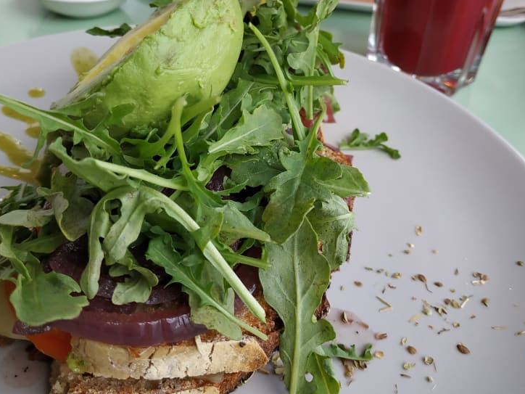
Q1. Please estimate how far the rustic bread crust at pixel (149, 392) lies from the spot at (480, 19).
A1. Just about 11.2 inches.

Q2. Could you estimate how far the rustic bread crust at pixel (149, 392) is from the camera?
A2. 12.4 inches from the camera.

Q3. Depth estimate for the avocado slice at pixel (166, 59), please.
A3. The avocado slice at pixel (166, 59) sits about 12.0 inches away.

Q4. Give me the depth of the spot at (462, 359).
A4. About 12.7 inches from the camera.

Q5. Tell me the distance between the spot at (462, 359) and the avocado slice at pixel (166, 59).
A5. It comes to 6.6 inches.

